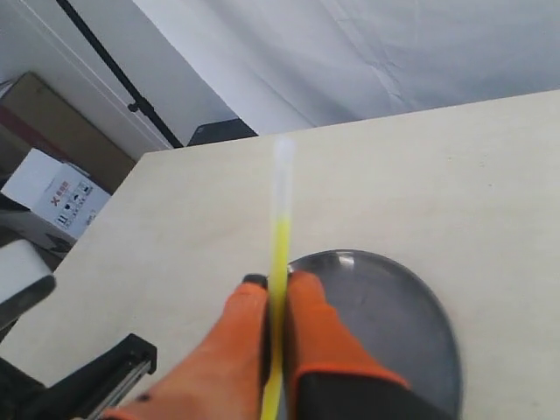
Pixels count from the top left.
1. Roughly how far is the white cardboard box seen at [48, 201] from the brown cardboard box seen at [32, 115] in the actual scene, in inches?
That's roughly 15.2 inches.
